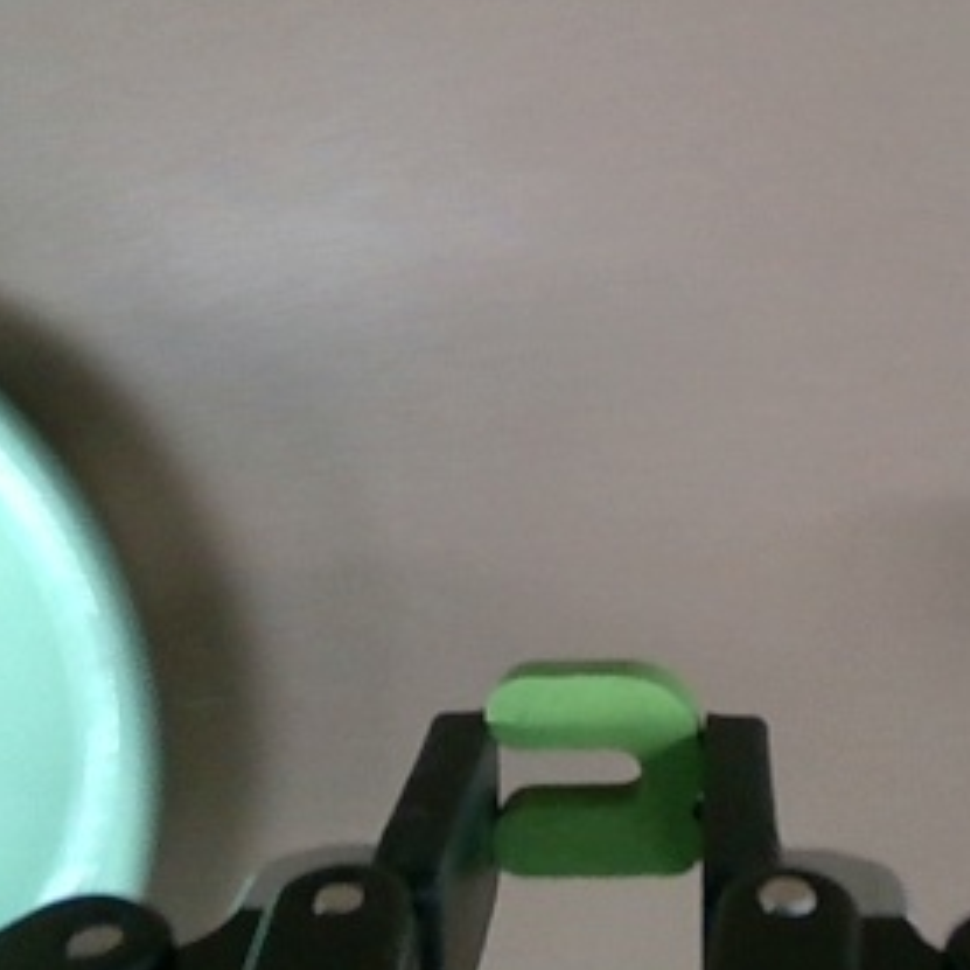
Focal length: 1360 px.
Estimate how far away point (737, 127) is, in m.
0.254
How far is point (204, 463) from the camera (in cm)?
28.4
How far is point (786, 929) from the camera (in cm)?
11.4
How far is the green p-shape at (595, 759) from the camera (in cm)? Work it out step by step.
Physical size ≈ 2.4 cm
Edge pixels: (595, 663), (595, 877)
Size in pixels = 877 - 663 = 214 px
Distance from the camera = focal length × physical size / size in pixels = 1360 × 2.4 / 214 = 15.3 cm
